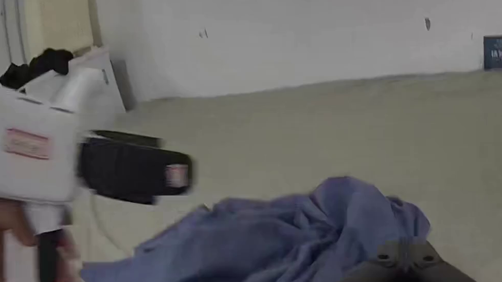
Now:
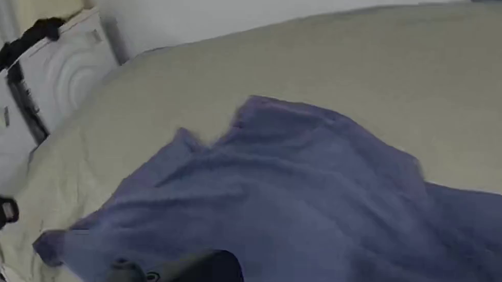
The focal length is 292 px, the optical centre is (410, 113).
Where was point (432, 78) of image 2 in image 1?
[461, 160]
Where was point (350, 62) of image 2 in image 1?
[376, 139]
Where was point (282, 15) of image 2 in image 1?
[297, 76]
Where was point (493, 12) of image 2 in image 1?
out of view
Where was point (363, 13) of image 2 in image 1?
[380, 81]
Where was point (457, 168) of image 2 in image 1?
[497, 257]
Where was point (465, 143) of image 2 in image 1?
out of view
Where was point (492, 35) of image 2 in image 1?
out of view
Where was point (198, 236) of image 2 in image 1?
out of view
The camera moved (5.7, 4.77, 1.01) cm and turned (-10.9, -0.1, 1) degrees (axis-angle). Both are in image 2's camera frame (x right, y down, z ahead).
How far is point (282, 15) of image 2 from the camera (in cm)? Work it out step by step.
Match in image 1: (297, 76)
Lens distortion: too large to triangulate
Estimated depth: about 109.3 cm
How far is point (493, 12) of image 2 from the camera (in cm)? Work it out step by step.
Match in image 1: out of view, so can't triangulate
Estimated depth: about 84.2 cm
